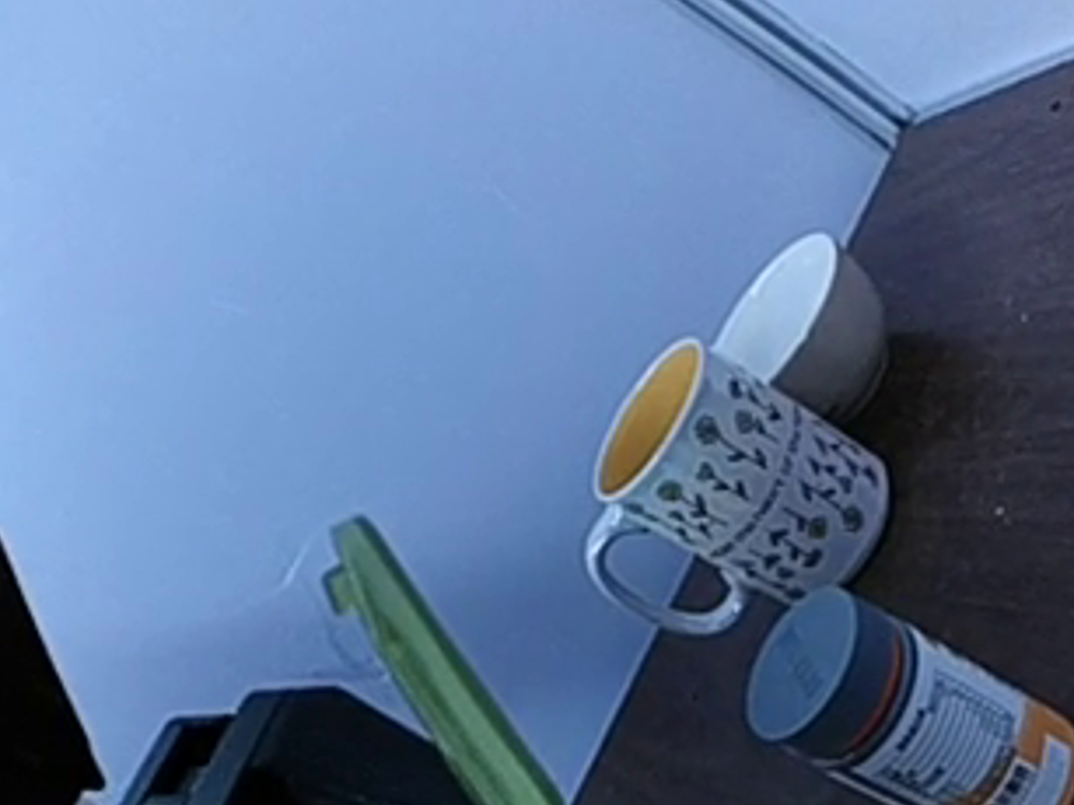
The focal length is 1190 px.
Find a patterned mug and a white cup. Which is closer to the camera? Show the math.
Patterned mug: pixel (715, 467), depth ≈ 52.2 cm
White cup: pixel (802, 327), depth ≈ 62.5 cm
Depths: 52.2 < 62.5
Answer: patterned mug
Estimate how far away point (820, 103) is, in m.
0.829
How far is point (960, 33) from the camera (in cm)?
71.0
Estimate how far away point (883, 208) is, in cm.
75.3
